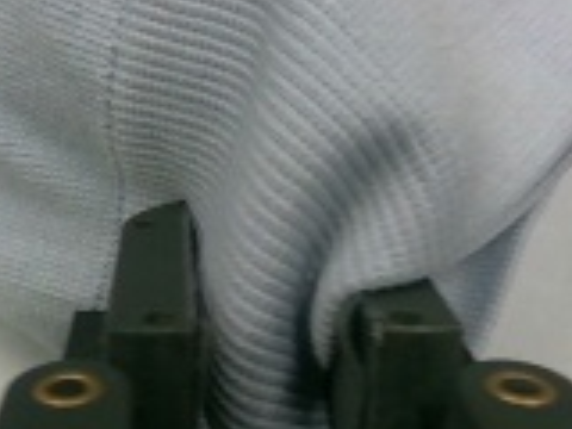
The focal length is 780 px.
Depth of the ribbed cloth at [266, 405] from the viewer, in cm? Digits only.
9.6

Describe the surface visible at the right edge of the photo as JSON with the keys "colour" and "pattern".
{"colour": "off-white", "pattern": "plain"}

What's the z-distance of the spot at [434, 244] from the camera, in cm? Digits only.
9.7

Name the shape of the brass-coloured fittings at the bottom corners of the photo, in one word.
Round

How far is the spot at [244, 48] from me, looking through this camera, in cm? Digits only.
9.8

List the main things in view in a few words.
Grey-blue ribbed fabric, black gripper fingers, pale surface

